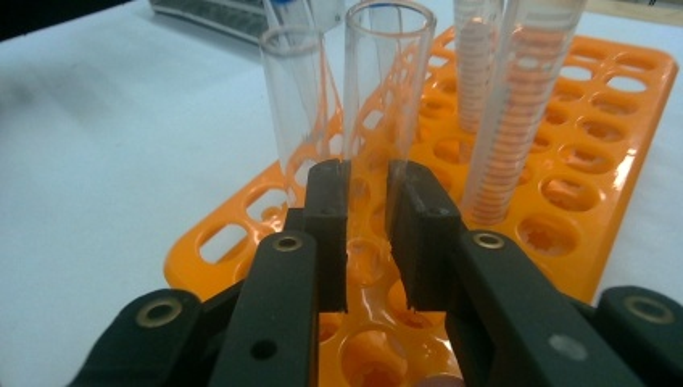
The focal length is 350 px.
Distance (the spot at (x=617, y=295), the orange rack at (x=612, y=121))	12.5 cm.
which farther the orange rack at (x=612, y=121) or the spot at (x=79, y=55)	The spot at (x=79, y=55).
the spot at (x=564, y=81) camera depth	17.7 cm.
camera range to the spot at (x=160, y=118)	28.0 cm.
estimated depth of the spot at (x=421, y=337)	9.8 cm.
